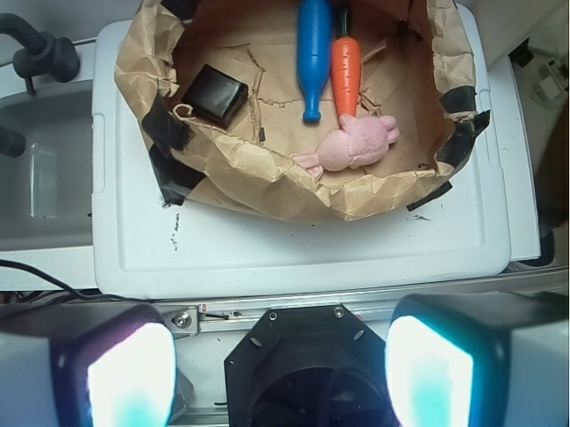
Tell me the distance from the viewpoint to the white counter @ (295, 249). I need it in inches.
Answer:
11
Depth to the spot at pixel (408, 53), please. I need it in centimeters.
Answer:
27
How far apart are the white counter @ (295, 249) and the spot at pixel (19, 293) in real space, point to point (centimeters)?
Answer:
30
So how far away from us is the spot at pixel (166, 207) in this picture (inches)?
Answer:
11
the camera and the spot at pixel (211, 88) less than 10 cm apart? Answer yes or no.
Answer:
No
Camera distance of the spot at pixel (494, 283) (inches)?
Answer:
11
